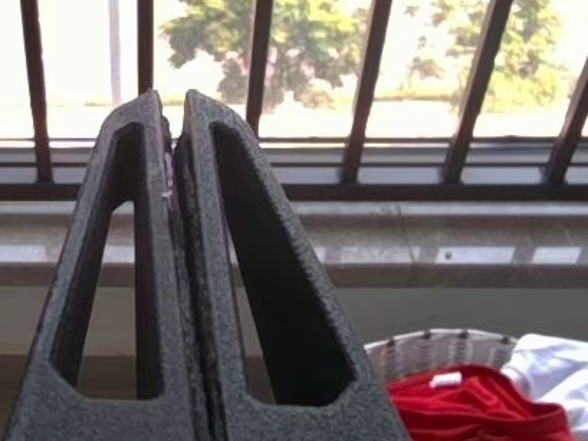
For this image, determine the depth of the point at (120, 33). 41.3 inches
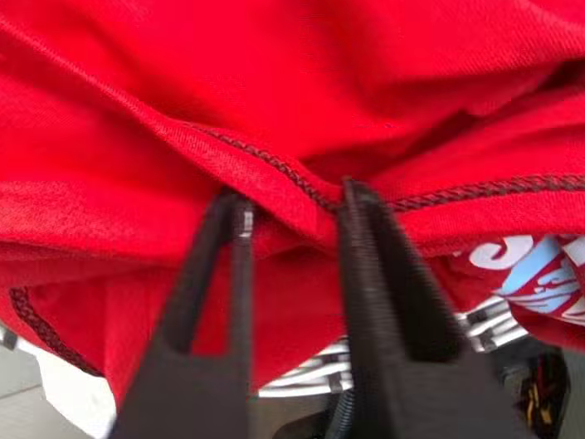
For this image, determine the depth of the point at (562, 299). 6.2 inches
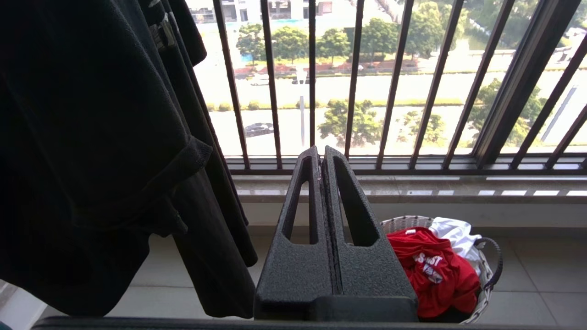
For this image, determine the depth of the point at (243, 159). 45.9 inches
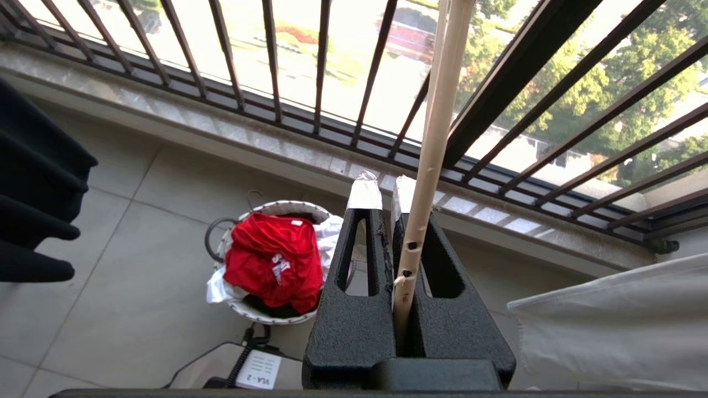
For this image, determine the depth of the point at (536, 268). 56.7 inches
